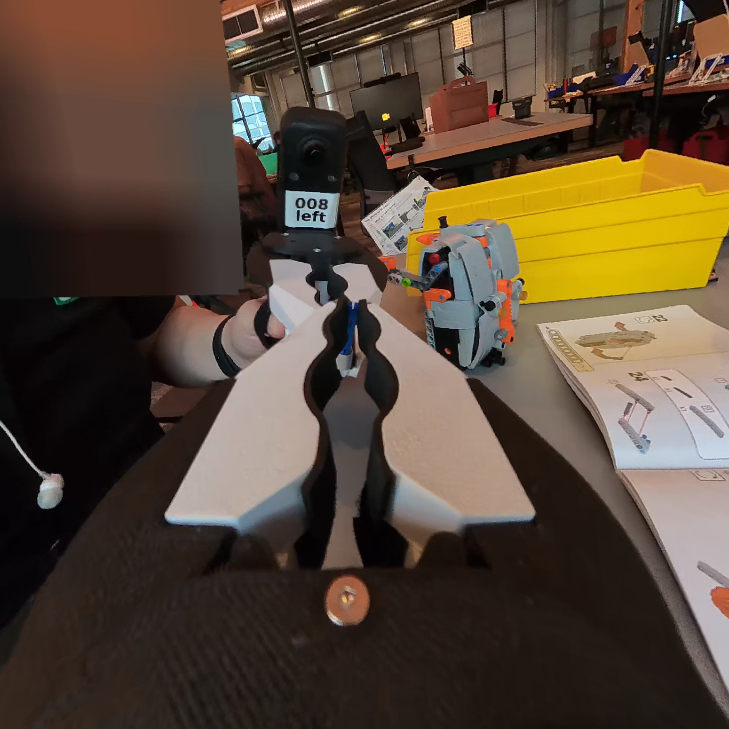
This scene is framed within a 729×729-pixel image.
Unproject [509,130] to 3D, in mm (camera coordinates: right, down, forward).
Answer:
(577, -942, 1465)

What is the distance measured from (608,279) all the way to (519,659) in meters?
0.417

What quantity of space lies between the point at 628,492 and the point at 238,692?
0.233m

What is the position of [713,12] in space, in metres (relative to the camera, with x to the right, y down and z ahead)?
(2.176, -2.204, 2.265)

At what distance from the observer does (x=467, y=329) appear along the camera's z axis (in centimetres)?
30.3

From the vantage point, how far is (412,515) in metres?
0.071

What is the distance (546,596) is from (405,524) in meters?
0.026

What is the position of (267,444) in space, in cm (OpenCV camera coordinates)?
(-2.0, 1.6, 7.8)

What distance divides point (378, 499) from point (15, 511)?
10.57 inches

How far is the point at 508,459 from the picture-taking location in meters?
0.077

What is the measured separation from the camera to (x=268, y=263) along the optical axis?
8.99 inches

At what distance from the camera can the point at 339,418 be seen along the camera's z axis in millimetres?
319

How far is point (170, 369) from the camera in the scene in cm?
40.5

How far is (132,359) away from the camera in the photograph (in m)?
0.331

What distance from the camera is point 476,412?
0.285ft

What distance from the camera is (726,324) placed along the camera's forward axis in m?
0.314

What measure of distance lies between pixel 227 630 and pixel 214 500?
23 millimetres
